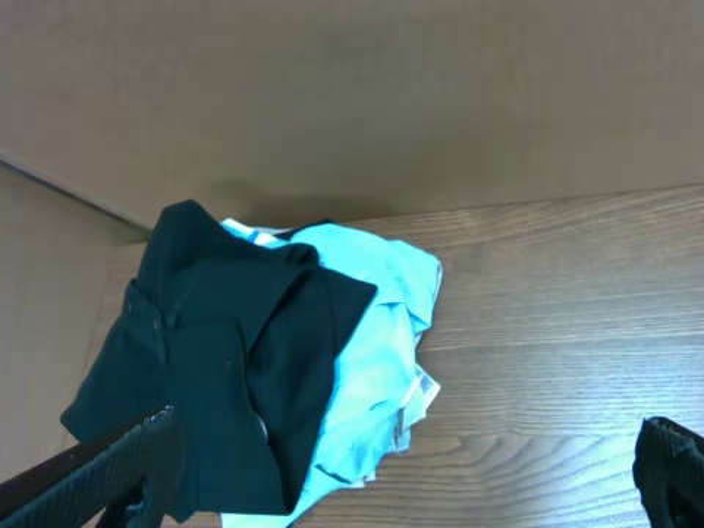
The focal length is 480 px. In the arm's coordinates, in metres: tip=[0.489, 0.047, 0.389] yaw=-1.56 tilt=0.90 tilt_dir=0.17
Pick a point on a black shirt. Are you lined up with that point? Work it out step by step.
Black shirt: pixel (220, 367)
Where the gripper would land if it went straight down: (492, 473)
Offset right in the image: about -0.161 m
Offset up in the image: about 0.058 m
Image right, in the arm's axes = (cos(yaw), sin(yaw)) = (cos(-1.56), sin(-1.56)) = (0.011, -1.000)
Image up, in the arm's axes = (-sin(yaw), cos(yaw)) = (1.000, 0.011)
Move = offset right * image right + offset up * image up = -0.161 * (0.011, -1.000) + 0.058 * (1.000, 0.011) = (0.056, 0.162) m
Goal = tip + move = (0.489, 0.047) + (0.056, 0.162) = (0.545, 0.209) m
Length of the move = sqrt(0.056^2 + 0.162^2) = 0.171 m
Lined up (within 0.02 m)? 0.171 >= 0.02, so no
